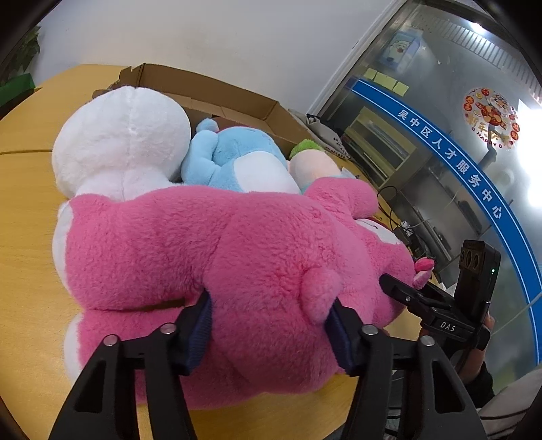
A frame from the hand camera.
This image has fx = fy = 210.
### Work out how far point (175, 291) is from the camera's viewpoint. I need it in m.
0.101 meters.

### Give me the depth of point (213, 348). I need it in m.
0.091 meters.

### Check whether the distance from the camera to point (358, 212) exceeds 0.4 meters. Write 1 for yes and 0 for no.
0

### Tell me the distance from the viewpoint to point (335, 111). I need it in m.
1.079 meters.

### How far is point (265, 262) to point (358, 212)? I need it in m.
0.170 meters.

